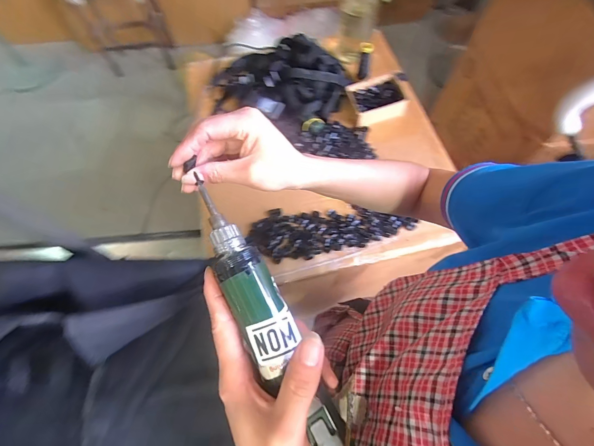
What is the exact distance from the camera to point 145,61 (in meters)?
2.126

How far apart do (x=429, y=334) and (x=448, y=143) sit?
1.584 meters

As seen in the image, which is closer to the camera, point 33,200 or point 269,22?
point 33,200

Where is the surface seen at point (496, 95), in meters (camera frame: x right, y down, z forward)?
(0.753, -0.480, 1.099)

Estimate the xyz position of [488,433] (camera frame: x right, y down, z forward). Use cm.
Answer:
(11.2, 12.3, 17.0)

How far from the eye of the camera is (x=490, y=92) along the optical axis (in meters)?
1.125

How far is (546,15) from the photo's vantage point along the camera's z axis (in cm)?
94.8

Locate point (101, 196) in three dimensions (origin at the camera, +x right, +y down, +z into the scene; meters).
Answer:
(-1.073, -0.145, 1.596)

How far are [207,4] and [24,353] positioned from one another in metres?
2.044

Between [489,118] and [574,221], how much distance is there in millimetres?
1216

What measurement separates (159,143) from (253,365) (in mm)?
1776

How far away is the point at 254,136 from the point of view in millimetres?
257

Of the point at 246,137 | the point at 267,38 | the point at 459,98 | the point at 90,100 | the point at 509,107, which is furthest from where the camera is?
the point at 267,38

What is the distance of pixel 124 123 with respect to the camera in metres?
1.815

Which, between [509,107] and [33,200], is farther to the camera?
[33,200]

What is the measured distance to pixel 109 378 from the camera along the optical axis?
0.936 feet

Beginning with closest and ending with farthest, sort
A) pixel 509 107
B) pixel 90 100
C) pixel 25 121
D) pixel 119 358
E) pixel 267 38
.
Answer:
pixel 119 358 < pixel 509 107 < pixel 25 121 < pixel 90 100 < pixel 267 38

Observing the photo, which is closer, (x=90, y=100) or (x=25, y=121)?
(x=25, y=121)

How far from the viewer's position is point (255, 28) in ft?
6.139

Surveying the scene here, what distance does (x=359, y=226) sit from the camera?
625mm

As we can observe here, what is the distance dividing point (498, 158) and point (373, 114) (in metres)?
0.793

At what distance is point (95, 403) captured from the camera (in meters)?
0.279

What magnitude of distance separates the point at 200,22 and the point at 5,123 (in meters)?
1.244
